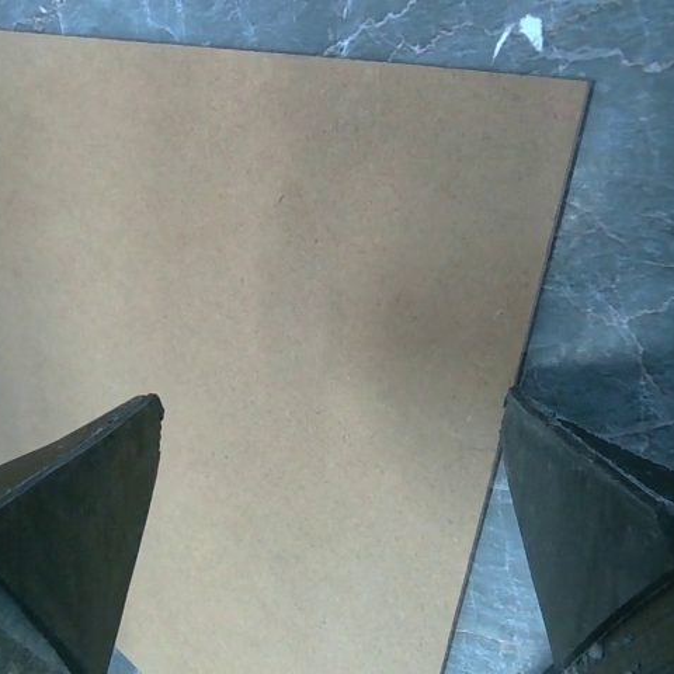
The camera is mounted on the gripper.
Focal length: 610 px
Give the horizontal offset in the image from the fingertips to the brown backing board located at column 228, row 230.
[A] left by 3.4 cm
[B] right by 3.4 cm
A
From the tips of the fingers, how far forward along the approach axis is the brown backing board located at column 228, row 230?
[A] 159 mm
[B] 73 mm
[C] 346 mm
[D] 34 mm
B
